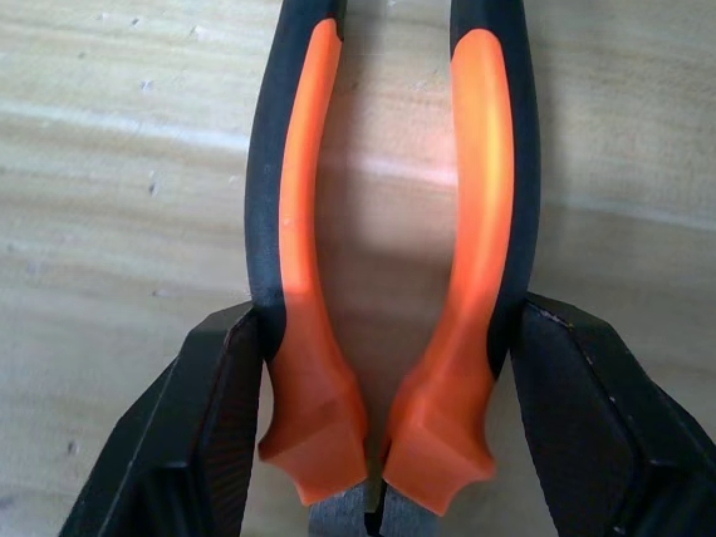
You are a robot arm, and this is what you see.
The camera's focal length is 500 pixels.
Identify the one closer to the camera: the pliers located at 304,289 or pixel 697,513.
Pixel 697,513
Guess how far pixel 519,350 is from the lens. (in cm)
9.6 cm
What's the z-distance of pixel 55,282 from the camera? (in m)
0.105 m
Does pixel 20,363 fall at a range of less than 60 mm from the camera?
No
